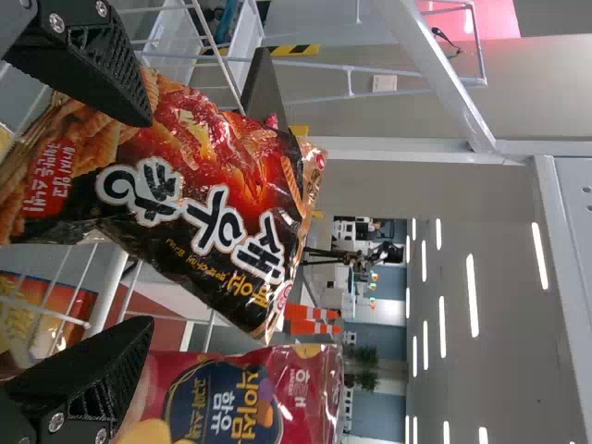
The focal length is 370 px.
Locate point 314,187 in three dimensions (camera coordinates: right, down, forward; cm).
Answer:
(1.1, -2.7, 30.0)

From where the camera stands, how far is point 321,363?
0.247 metres

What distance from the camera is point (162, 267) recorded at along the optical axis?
226 mm

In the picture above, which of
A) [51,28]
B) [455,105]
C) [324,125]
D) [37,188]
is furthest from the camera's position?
[324,125]

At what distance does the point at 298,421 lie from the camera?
221 mm

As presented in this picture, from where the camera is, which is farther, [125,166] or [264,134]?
[264,134]

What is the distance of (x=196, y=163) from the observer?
22.9 centimetres

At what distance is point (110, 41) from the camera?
0.120 metres

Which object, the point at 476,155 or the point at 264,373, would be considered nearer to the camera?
the point at 264,373

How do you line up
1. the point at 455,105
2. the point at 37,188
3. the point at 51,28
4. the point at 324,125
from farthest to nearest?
the point at 324,125 → the point at 455,105 → the point at 37,188 → the point at 51,28

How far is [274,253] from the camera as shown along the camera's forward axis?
25.3 cm

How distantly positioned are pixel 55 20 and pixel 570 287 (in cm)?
30.6

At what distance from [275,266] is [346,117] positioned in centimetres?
161.1

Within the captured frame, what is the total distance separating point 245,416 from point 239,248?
0.098 metres

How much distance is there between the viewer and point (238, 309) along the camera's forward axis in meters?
0.244

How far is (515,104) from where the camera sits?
62.74 inches

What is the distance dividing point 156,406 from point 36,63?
16.3 cm

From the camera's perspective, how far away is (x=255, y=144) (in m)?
0.267

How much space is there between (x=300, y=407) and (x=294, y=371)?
21 millimetres

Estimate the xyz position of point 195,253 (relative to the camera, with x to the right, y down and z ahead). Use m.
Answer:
(-0.063, 0.021, 0.221)

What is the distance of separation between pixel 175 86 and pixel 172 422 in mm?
209

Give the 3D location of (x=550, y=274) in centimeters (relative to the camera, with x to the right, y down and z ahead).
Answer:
(17.8, 3.9, 25.6)

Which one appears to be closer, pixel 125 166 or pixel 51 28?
pixel 51 28
